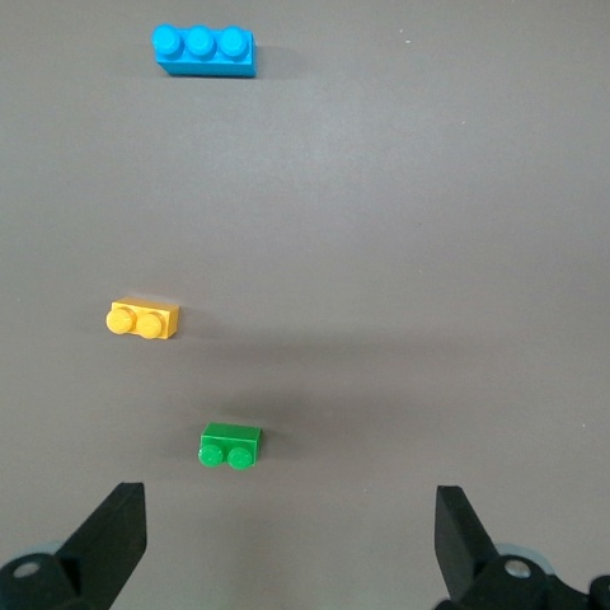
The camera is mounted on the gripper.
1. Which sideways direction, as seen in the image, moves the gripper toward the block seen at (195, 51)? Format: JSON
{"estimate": "left"}
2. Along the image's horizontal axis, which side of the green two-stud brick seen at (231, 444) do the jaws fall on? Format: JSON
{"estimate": "right"}
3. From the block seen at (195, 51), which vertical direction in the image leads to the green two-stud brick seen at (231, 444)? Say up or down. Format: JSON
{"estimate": "down"}
